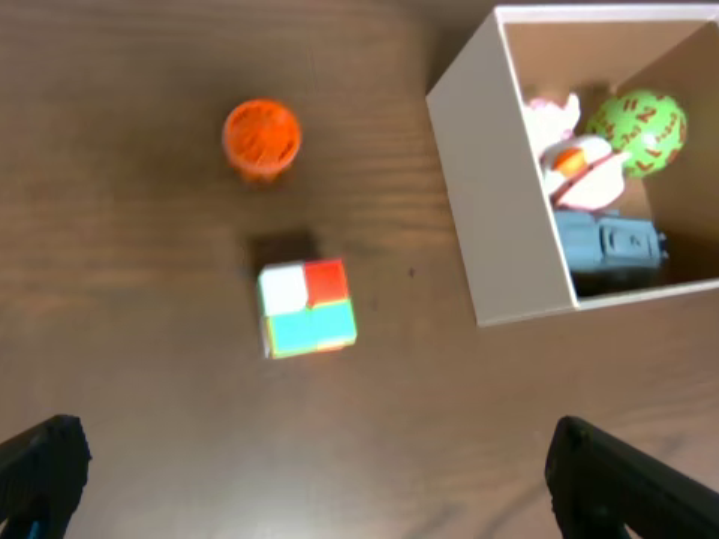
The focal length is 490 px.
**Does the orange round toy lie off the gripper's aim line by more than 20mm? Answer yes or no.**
Yes.

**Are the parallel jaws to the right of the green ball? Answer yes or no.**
No.

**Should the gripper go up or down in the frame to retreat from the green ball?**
Down.

